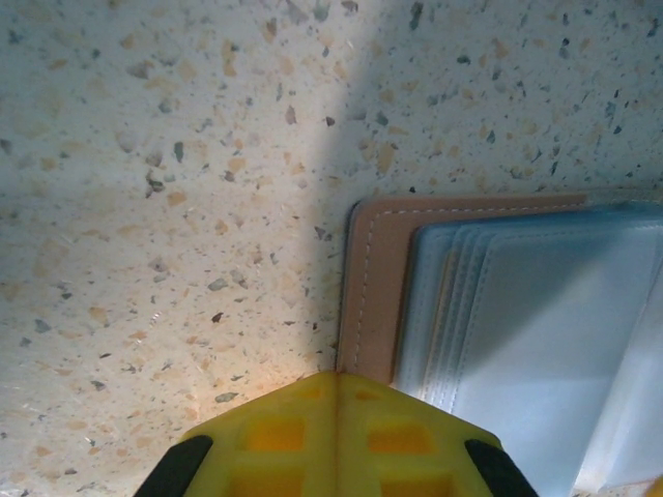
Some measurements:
depth at the point at (435, 420) ... 6.9 centimeters
the point at (318, 223) depth (from camera) ... 7.7 centimeters
the point at (83, 260) or the point at (556, 462) farther away ... the point at (556, 462)
the point at (567, 54) depth ... 8.2 centimeters
the point at (495, 281) depth value ... 8.3 centimeters
